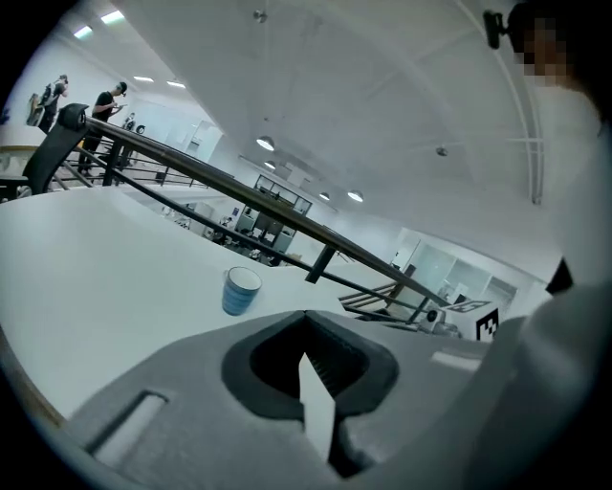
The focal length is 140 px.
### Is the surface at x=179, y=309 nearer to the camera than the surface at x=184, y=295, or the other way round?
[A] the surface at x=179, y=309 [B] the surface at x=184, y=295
[A]

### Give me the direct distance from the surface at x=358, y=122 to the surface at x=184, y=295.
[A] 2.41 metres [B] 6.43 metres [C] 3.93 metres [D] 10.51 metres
[C]

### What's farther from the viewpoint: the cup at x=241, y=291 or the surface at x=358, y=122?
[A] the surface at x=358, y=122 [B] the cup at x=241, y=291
[A]

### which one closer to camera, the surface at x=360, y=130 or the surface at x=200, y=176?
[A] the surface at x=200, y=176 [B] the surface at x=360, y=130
[A]

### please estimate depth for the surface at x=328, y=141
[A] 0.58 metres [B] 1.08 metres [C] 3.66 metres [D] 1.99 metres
[C]

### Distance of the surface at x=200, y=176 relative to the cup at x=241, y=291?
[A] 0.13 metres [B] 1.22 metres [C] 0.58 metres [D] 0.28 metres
[C]

